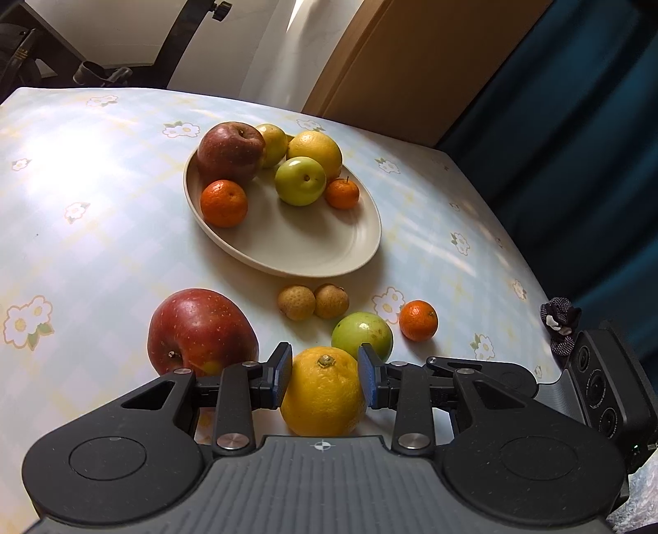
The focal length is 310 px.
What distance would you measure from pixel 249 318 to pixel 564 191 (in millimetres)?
661

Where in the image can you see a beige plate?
(288,267)

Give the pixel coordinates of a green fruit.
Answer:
[362, 335]

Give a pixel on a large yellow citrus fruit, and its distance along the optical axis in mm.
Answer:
(325, 394), 125 mm

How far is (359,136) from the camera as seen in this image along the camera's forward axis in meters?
0.48

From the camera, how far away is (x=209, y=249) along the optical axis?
23.3 cm

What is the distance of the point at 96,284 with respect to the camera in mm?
173

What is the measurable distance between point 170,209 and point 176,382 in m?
0.20

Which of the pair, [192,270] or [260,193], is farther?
[260,193]

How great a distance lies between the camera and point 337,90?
17.92 inches

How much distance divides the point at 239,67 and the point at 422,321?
3.358 feet

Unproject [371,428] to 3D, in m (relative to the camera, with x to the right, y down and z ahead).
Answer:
(0.035, 0.111, 0.207)

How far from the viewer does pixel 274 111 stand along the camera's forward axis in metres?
0.41

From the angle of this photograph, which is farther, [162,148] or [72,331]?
[162,148]

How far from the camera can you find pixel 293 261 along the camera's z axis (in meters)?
0.26

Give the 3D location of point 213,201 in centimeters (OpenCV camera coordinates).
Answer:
(-8.4, -5.9, 21.8)

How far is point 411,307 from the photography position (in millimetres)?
267

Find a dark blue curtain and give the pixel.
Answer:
(576,144)

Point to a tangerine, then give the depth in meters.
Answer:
(418, 321), 0.258 meters

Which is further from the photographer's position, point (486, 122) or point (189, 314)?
point (486, 122)

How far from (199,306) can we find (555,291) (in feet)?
2.29

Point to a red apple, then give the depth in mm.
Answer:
[202, 329], 138 mm

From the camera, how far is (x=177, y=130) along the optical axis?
0.29 metres
